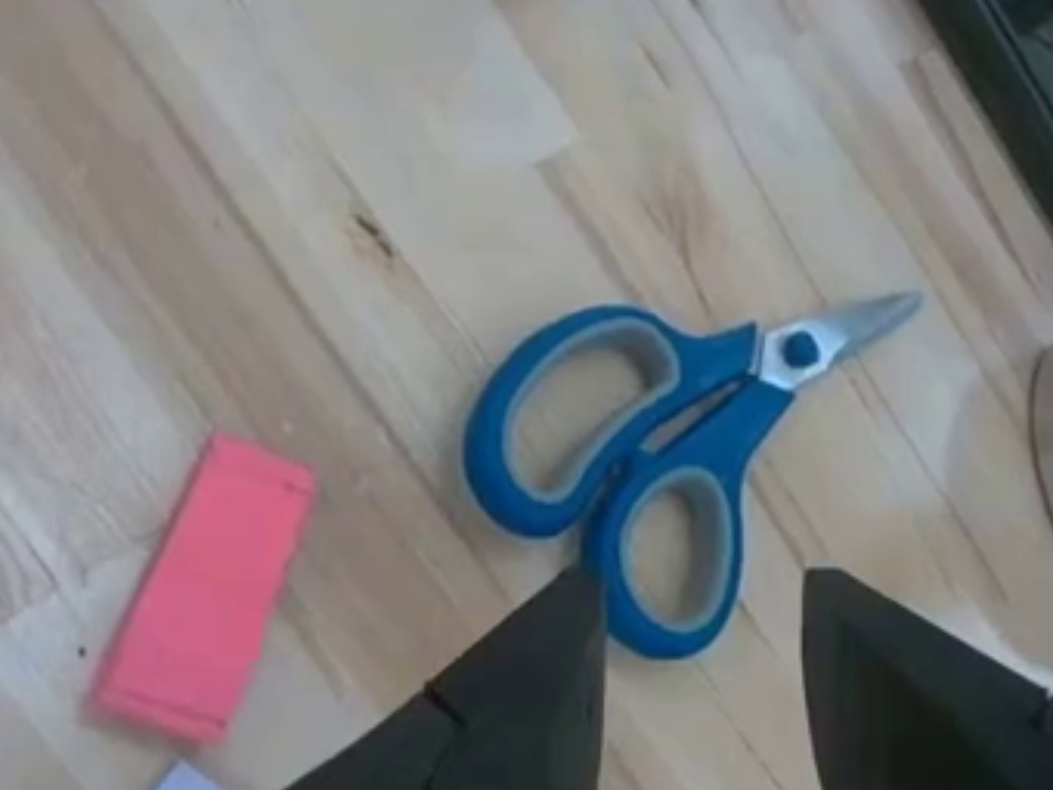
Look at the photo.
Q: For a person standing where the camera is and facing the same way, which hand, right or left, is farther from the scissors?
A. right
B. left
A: B. left
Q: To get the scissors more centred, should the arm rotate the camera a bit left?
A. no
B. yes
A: A. no
